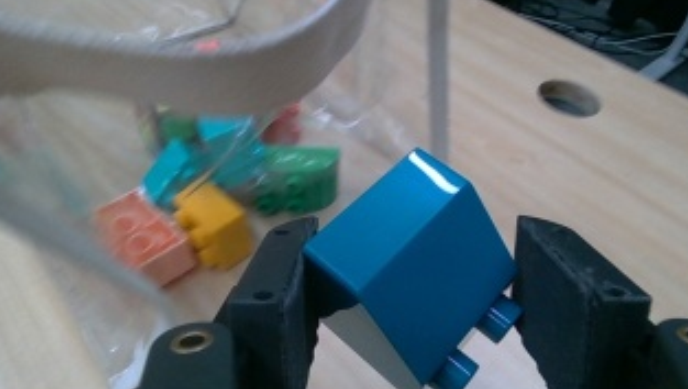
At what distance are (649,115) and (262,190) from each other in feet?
0.998

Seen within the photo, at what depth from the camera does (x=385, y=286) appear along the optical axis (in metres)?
0.068

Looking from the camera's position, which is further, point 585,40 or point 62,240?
point 585,40

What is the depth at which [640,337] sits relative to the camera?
0.204 feet

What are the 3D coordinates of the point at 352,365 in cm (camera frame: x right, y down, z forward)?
(0.4, 7.7, 21.2)

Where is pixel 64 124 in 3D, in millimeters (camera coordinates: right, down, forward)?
(-174, -44, 315)

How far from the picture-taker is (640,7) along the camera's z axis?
178.5 centimetres

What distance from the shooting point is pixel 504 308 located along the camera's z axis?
0.266 feet

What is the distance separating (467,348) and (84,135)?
0.849ft

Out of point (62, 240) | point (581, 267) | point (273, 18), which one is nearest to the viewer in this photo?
point (581, 267)

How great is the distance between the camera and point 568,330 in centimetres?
6.8

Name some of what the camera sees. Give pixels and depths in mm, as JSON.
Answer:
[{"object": "blue block", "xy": [412, 271], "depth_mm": 70}]

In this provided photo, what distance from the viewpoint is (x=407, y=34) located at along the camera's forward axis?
0.420 meters

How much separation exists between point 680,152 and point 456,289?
1.122 feet

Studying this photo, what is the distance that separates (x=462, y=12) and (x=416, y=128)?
18.8cm

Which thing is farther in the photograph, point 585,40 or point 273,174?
point 585,40

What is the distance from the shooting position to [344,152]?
309mm

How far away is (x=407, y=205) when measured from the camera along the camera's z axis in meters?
0.074
